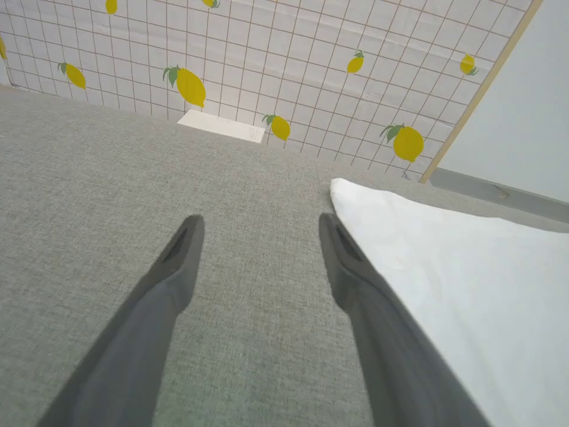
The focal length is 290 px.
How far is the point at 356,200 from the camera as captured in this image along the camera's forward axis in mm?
251

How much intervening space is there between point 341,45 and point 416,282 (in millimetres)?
632

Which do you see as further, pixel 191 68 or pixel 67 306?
pixel 191 68

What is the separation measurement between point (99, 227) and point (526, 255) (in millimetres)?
324

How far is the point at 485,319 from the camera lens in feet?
0.623

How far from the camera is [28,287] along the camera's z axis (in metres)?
0.131

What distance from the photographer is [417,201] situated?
28.4 cm

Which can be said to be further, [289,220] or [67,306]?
[289,220]

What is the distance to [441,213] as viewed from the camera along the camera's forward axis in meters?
0.273

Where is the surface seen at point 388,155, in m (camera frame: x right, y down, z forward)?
(0.281, -0.160, 0.831)

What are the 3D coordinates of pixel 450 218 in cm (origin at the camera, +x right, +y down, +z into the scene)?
(14.3, 0.4, 27.0)

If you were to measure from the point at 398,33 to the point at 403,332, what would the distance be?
73.0 cm

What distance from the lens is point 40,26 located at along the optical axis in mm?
661

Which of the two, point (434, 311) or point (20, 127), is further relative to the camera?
point (20, 127)

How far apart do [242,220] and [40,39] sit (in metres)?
0.929

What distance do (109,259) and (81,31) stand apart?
83.4 centimetres

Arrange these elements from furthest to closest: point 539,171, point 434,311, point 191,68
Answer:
point 539,171 > point 191,68 > point 434,311

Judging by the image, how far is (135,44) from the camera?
68.4 centimetres

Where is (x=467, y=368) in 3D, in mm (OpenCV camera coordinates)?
(94, 80, 160)

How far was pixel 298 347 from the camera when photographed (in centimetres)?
14.5

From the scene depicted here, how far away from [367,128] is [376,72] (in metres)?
0.140

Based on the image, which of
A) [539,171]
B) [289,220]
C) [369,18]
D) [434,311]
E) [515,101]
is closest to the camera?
[434,311]

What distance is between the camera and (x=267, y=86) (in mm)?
733
